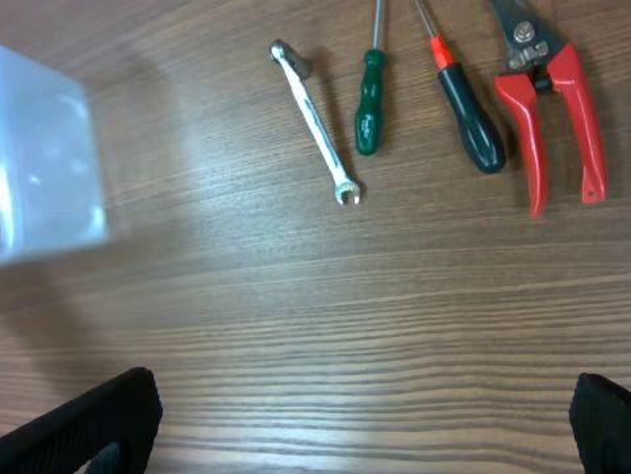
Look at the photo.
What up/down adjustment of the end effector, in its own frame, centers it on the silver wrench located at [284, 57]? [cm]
6.1 centimeters up

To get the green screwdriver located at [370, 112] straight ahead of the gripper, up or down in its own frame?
up

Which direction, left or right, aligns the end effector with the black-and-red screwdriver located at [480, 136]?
right

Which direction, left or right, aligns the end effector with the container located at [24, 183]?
left

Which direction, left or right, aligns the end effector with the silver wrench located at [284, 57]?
left

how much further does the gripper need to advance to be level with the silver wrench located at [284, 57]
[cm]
26.1 centimeters

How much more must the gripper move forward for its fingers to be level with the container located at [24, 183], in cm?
26.1 centimeters

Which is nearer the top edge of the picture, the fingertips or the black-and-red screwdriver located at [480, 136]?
the black-and-red screwdriver located at [480, 136]

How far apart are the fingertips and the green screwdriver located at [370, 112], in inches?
9.4 inches

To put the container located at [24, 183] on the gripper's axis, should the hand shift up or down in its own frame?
down

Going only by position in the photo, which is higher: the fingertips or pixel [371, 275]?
pixel [371, 275]

